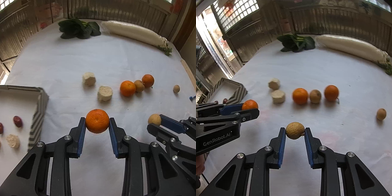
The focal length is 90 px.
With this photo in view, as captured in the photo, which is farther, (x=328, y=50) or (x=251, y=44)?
(x=251, y=44)

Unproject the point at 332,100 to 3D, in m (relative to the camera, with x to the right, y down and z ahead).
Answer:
(0.075, 0.003, 0.170)

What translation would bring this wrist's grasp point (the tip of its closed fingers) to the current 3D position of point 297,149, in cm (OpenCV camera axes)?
(0.5, 3.6, 1.4)

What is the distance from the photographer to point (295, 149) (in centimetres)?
13.9

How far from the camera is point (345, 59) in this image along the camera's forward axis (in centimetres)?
26.4

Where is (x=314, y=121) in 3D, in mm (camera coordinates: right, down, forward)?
(37, 42, 165)

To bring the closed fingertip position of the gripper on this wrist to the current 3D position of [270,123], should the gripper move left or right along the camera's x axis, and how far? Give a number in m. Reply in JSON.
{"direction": "left", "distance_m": 0.049}

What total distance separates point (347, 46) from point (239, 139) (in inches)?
17.25

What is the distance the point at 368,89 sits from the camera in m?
0.178

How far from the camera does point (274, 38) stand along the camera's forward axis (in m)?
0.603

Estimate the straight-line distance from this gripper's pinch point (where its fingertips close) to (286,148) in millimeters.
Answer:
44

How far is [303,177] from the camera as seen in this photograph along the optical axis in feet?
0.349

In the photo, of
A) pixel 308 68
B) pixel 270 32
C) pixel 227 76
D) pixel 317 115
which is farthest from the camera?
pixel 227 76

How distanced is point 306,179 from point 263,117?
0.497 ft

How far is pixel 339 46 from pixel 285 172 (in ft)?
1.336

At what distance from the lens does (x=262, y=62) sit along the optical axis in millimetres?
364

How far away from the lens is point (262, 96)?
0.764ft

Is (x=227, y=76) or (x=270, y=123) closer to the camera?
(x=270, y=123)

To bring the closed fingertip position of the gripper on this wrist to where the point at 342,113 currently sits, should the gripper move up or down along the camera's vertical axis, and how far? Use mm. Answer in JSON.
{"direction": "up", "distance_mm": 21}

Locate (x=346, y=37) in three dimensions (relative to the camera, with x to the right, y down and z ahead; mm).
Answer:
(195, -236, 253)

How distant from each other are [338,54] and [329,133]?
0.287m

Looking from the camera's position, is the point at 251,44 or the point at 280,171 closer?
the point at 280,171

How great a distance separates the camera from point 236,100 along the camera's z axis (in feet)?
0.749

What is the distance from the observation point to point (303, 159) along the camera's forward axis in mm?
126

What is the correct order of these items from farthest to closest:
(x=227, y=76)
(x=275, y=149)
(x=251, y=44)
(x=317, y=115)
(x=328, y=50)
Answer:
(x=227, y=76), (x=251, y=44), (x=328, y=50), (x=317, y=115), (x=275, y=149)

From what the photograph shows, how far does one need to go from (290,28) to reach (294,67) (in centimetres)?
41.8

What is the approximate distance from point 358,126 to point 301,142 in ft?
0.363
